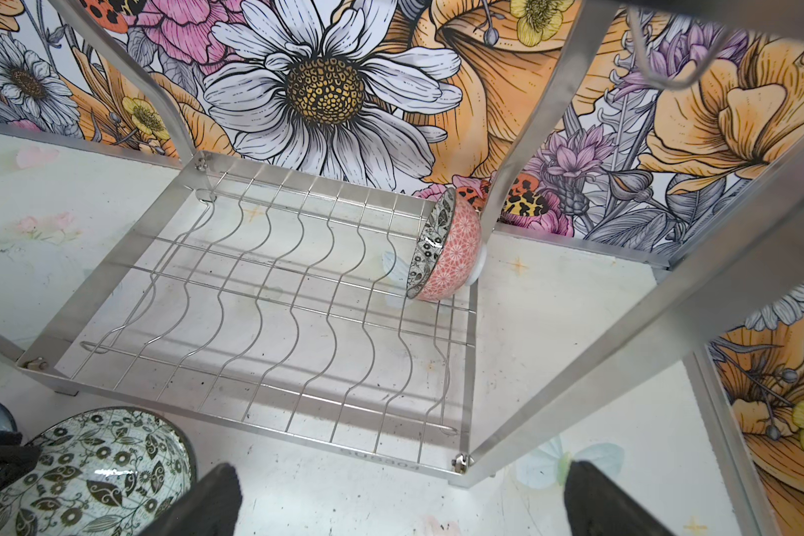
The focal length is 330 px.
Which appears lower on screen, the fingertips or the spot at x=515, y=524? The spot at x=515, y=524.
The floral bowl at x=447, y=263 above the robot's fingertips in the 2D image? Yes.
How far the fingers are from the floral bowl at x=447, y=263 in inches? 8.9 inches.
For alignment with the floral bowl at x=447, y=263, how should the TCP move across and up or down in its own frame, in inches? Right by 1.7 inches; down by 1.2 inches.
